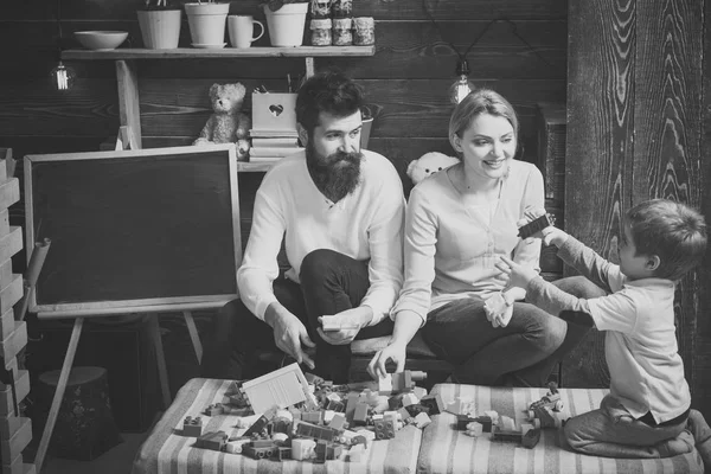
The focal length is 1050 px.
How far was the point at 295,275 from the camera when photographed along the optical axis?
316cm

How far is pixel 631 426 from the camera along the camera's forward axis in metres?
2.38

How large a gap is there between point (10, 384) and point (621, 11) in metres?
2.00

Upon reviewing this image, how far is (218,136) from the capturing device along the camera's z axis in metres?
3.64

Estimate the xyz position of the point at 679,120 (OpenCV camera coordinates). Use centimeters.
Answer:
(94, -34, 305)

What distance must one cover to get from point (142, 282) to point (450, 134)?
43.2 inches

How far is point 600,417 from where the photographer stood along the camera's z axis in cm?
242

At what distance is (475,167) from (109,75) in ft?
5.24

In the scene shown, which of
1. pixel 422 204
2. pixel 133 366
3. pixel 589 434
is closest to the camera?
pixel 589 434

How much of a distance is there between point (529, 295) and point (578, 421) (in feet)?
1.03

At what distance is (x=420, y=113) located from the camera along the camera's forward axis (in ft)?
12.2

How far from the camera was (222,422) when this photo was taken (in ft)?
8.66

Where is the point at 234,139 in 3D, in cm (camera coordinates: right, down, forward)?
(-42, -34, 365)

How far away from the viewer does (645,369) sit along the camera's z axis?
2.39 metres

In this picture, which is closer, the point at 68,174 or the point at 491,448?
the point at 491,448

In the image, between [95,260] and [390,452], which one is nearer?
[390,452]

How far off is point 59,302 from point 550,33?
184cm

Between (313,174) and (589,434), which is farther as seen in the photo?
(313,174)

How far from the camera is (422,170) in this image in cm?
355

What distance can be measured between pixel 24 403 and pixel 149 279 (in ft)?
2.01

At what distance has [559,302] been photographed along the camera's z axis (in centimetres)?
242

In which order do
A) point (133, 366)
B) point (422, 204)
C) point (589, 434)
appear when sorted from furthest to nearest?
point (133, 366) > point (422, 204) > point (589, 434)

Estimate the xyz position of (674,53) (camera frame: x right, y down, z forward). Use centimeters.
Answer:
(92, -53, 302)
